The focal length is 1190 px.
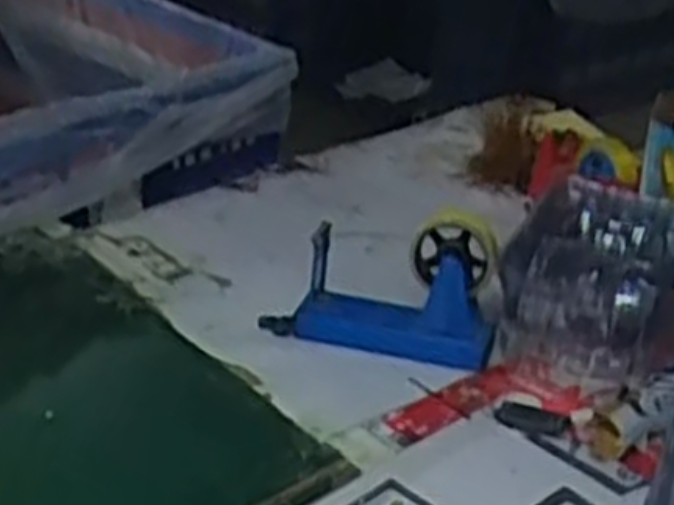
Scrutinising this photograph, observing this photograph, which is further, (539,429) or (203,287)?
(203,287)

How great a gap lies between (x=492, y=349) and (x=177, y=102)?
52.5cm

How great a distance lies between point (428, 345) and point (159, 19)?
780mm

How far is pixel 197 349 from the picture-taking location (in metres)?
1.204

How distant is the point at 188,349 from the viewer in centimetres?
120.0

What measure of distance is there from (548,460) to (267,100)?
2.341 feet

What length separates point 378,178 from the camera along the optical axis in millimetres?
1562

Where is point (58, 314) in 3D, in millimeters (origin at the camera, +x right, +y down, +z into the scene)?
(-290, 65, 1258)

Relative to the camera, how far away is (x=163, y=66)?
176.8 cm

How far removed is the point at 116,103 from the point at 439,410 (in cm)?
57.1

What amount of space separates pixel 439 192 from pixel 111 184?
41.9 centimetres

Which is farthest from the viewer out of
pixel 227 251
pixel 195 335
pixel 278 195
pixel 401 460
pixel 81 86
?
pixel 81 86

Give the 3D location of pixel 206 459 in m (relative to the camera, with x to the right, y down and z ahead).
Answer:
(-0.116, 0.184, 1.062)

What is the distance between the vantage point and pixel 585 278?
118.9cm

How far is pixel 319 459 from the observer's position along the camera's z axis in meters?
1.062

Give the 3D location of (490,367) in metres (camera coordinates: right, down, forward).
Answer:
(0.157, 0.117, 1.211)

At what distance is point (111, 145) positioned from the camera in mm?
1441

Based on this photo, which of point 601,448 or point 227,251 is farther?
point 227,251

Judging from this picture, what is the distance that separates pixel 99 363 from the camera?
1182 mm

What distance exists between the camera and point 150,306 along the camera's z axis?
1271 millimetres

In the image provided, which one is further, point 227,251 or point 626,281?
point 227,251

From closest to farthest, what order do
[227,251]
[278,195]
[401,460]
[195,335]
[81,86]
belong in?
1. [401,460]
2. [195,335]
3. [227,251]
4. [278,195]
5. [81,86]

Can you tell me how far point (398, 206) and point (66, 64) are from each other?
633 mm
